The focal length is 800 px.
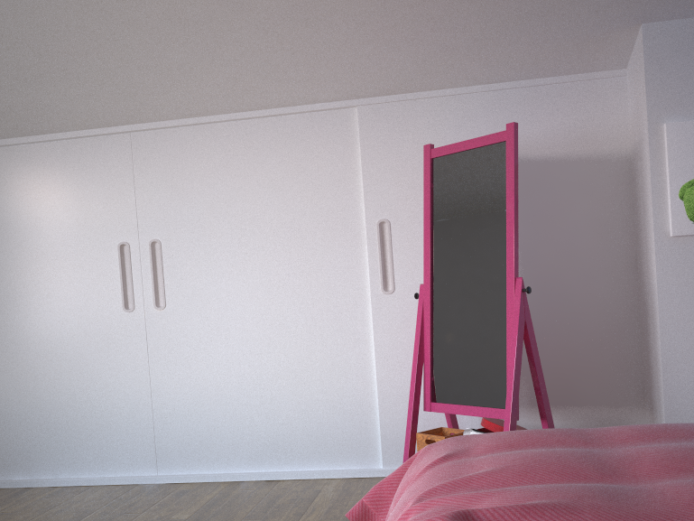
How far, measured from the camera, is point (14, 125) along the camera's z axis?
3880 millimetres

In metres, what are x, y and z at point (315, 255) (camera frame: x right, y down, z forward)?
(-0.15, -0.02, 3.79)

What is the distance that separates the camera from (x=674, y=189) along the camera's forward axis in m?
3.15

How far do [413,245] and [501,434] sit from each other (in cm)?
159

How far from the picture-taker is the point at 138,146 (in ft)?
12.9

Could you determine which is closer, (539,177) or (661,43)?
(661,43)

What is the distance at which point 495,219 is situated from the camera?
3.16 meters

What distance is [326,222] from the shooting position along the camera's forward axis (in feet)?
12.4

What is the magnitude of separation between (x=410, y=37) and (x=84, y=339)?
2150 mm

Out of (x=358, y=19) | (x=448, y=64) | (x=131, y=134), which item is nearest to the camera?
(x=358, y=19)

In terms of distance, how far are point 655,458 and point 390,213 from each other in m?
2.12

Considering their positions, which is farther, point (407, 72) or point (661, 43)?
point (407, 72)

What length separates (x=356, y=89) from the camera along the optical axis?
3.65 meters

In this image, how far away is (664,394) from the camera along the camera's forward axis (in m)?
3.16

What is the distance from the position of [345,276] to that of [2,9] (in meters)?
1.78

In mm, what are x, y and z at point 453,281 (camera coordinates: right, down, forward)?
(440, 87, 3306)

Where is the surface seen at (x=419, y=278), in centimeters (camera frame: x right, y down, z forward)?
(33, 8, 369)

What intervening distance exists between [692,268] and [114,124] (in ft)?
8.81

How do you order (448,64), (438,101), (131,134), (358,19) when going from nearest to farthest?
(358,19)
(448,64)
(438,101)
(131,134)

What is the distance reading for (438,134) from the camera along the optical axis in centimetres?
369

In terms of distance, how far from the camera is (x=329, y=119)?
379 centimetres

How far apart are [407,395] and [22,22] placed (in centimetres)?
222

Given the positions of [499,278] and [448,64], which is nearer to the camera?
[499,278]
